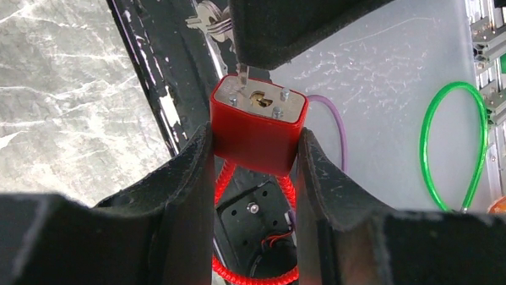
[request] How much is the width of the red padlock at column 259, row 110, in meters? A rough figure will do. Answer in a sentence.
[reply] The red padlock at column 259, row 110 has a width of 0.03 meters.
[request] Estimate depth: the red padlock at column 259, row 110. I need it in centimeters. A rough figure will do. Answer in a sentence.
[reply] The distance from the camera to the red padlock at column 259, row 110 is 12 centimeters.
